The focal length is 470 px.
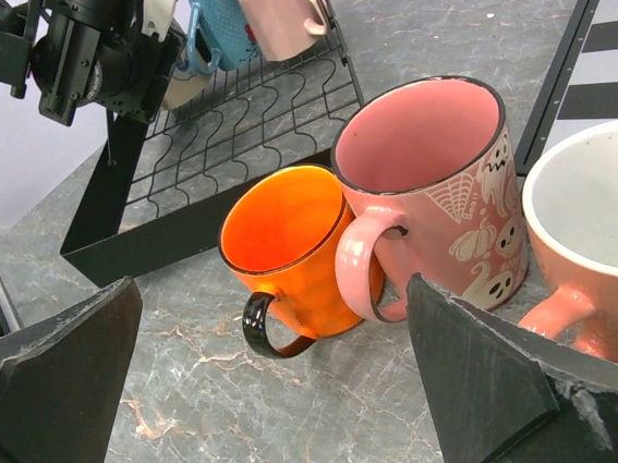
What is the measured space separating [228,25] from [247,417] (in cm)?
49.3

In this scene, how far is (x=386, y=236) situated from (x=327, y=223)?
0.111m

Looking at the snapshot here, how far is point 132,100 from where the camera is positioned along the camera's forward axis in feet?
1.519

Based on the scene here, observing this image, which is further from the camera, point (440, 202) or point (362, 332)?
point (362, 332)

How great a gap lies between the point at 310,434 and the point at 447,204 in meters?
0.162

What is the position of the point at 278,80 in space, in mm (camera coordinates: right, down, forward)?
(-40, -194, 603)

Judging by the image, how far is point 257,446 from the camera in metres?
0.290

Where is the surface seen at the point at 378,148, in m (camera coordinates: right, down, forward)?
(0.040, -0.048, 0.277)

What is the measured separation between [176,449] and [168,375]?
0.061 metres

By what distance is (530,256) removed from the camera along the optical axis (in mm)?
300

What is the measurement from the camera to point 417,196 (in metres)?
0.213

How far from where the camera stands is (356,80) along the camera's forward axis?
1.625 feet

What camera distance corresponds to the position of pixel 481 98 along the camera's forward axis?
0.789ft

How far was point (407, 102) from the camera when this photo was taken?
0.885 feet

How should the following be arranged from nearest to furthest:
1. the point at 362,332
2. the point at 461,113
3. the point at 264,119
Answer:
the point at 461,113 → the point at 362,332 → the point at 264,119

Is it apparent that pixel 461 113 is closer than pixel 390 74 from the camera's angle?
Yes

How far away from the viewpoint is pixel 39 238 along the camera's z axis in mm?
603

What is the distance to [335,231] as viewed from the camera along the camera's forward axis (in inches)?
10.33

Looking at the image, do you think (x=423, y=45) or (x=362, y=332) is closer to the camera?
(x=362, y=332)

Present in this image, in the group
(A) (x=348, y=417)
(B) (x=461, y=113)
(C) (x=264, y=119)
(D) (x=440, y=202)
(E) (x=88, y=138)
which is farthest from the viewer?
(E) (x=88, y=138)

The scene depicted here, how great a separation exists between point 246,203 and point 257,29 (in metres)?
0.342

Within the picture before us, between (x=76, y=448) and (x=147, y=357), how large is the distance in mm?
298

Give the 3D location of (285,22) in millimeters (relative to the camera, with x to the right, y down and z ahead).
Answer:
(-29, -248, 557)
